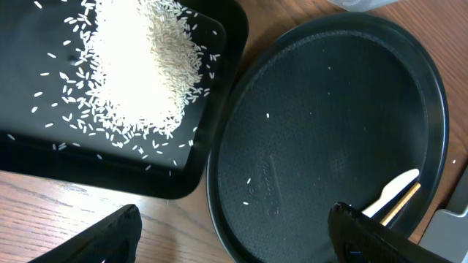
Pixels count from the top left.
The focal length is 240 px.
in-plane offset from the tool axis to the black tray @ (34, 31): 16.8 centimeters to the left, 6.1 centimeters up
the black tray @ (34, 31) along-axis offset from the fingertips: 14.2 centimeters
